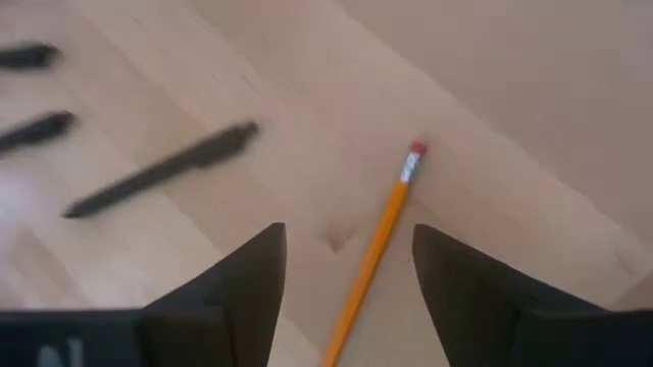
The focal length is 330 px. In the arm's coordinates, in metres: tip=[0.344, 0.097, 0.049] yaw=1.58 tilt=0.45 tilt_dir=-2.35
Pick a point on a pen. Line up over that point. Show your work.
Pen: at (163, 173)
Spot straight below the gripper: (382, 219)
Offset right in the image: about -0.121 m
Offset up in the image: about 0.020 m
Image right, in the arm's axes = (cos(yaw), sin(yaw)) = (cos(1.58), sin(1.58)) = (-0.009, 1.000)
Image up, in the arm's axes = (-sin(yaw), cos(yaw)) = (-1.000, -0.009)
Move = offset right * image right + offset up * image up = -0.121 * (-0.009, 1.000) + 0.020 * (-1.000, -0.009) = (-0.019, -0.121) m
New position = tip + move = (0.344, 0.097) + (-0.019, -0.121) = (0.325, -0.024) m
Length of the move = sqrt((-0.019)^2 + (-0.121)^2) = 0.122 m
Lined up before moving (within 0.02 m)? 0.122 >= 0.02, so no
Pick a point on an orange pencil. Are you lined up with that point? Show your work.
Orange pencil: at (375, 245)
Spot straight below the gripper: (382, 219)
Offset right in the image: about -0.003 m
Offset up in the image: about -0.013 m
Image right, in the arm's axes = (cos(yaw), sin(yaw)) = (cos(1.58), sin(1.58)) = (-0.009, 1.000)
Image up, in the arm's axes = (-sin(yaw), cos(yaw)) = (-1.000, -0.009)
Move = offset right * image right + offset up * image up = -0.003 * (-0.009, 1.000) + (-0.013) * (-1.000, -0.009) = (0.013, -0.003) m
New position = tip + move = (0.344, 0.097) + (0.013, -0.003) = (0.357, 0.094) m
Length of the move = sqrt(0.013^2 + (-0.003)^2) = 0.013 m
Lined up (within 0.02 m)? 0.013 < 0.02, so yes
